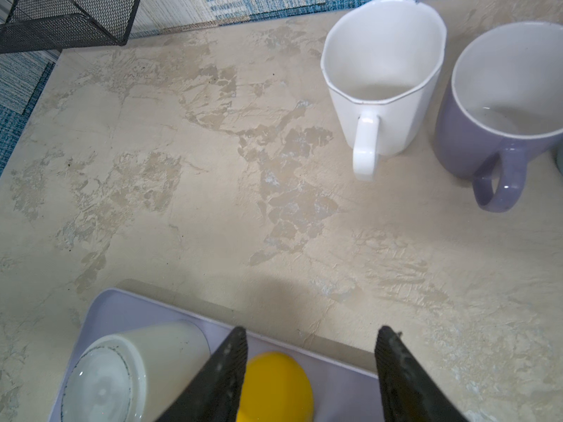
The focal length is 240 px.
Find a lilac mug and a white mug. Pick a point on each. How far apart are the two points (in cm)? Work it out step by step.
Lilac mug: at (530, 75), depth ≈ 19.4 cm
White mug: at (384, 44), depth ≈ 20.0 cm
Difference in the image plane ≈ 12.0 cm
Depth difference = 20.0 - 19.4 = 0.6 cm
Distance = √(difference in the image plane² + depth difference²) = √(12.0² + 0.6²) = 12.0 cm
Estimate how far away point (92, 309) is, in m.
0.297
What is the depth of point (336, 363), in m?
0.211
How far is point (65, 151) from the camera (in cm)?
41.8
